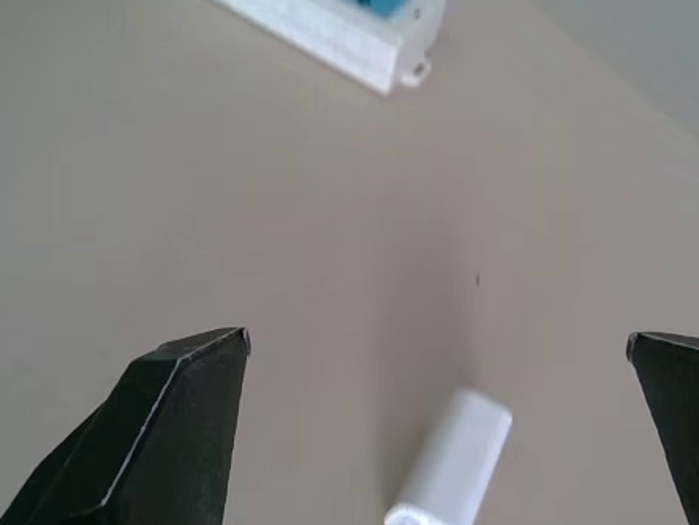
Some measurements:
[request] Which is nearer to the camera, would you say: the spot at pixel 22,394 or the spot at pixel 212,45?
[reply] the spot at pixel 22,394
[request] Which is nearer to the camera, would you say: the spot at pixel 638,106 or the spot at pixel 402,136?
[reply] the spot at pixel 402,136
[request] Which is nearer to the camera, would you say: the spot at pixel 603,89 or the spot at pixel 244,343?
[reply] the spot at pixel 244,343
[request] Give me the direct distance from the spot at pixel 603,89 to the spot at pixel 402,136.
[reply] approx. 147 millimeters
[request] How far does the camera sit from the spot at pixel 619,81?
[reply] approx. 386 millimeters
